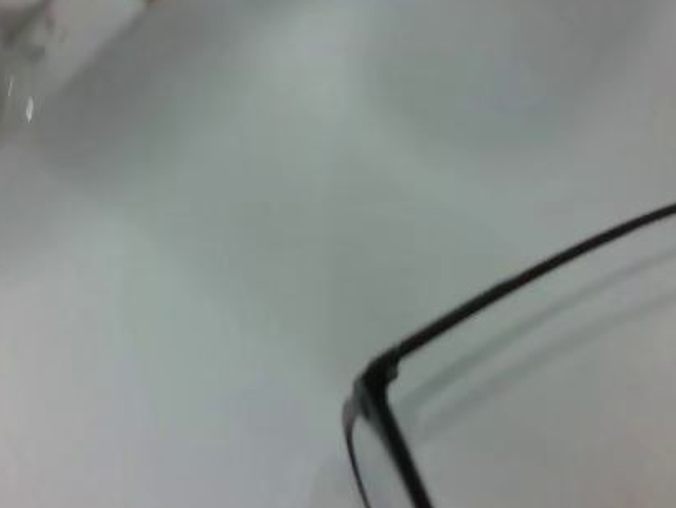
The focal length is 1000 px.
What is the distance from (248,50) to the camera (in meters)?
0.295

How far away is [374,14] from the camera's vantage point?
0.298 metres

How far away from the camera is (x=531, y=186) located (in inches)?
11.35

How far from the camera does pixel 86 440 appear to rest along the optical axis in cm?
26.1

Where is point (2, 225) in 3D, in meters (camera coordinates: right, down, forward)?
(-0.094, -0.008, 0.280)

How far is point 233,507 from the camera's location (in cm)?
25.8

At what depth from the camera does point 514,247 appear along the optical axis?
11.14 inches

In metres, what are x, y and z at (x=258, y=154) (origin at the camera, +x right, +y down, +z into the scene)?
(-0.023, -0.029, 0.288)

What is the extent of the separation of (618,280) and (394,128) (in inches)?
3.01

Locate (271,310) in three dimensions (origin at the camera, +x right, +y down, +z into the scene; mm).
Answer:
(-18, 15, 274)

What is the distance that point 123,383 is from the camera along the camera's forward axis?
0.874 ft

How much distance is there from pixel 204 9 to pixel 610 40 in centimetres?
12.1

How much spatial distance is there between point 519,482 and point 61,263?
0.137m

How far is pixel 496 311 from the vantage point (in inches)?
10.77

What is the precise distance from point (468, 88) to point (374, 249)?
0.184 feet

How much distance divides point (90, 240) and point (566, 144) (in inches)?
5.46

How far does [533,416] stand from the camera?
267 millimetres

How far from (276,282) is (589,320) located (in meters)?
0.087
